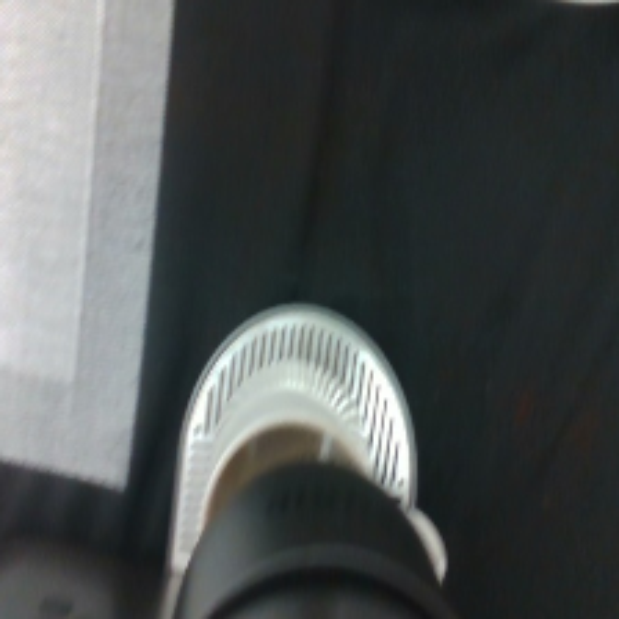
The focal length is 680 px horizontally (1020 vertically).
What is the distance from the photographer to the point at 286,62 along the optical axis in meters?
0.43

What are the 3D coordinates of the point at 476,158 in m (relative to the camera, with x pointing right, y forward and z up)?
(0.101, 0.437, 0.065)

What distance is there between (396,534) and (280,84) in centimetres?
26.5

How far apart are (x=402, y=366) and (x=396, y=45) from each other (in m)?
0.14

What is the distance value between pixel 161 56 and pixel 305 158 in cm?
9.8

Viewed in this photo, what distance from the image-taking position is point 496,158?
43.8cm

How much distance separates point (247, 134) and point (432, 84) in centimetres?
11.9

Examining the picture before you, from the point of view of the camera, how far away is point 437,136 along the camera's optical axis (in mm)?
435

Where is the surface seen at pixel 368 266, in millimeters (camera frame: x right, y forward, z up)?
(32, 440, 19)

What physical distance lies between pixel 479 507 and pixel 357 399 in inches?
4.06

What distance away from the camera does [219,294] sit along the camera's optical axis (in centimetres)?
43.7

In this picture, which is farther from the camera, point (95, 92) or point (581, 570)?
point (581, 570)

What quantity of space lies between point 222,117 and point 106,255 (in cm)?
9.4

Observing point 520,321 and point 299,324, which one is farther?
point 520,321

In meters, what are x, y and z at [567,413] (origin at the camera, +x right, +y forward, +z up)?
(0.165, 0.455, -0.046)

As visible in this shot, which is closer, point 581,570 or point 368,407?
point 368,407

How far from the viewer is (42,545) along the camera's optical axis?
16.80 inches

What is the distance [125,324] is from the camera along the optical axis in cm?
43.7

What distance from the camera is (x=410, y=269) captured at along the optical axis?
441 mm

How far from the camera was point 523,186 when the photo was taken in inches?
17.34

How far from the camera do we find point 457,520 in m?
0.46
